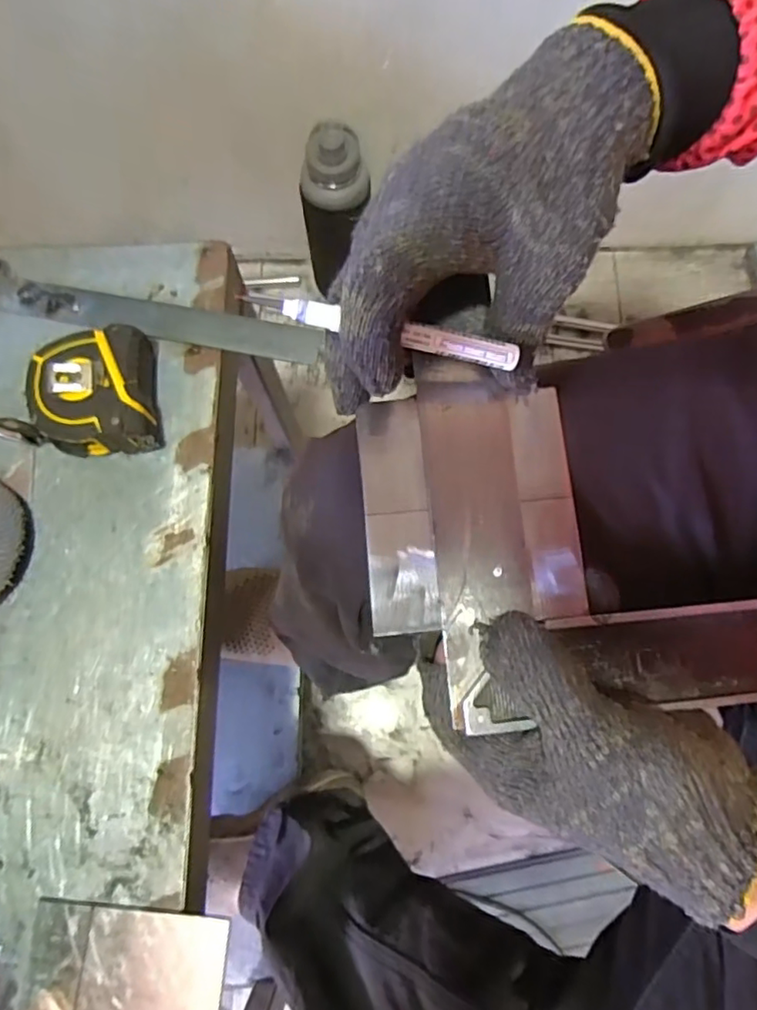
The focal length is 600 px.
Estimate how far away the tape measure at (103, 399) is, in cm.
36.1
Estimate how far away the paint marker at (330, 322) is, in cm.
25.3
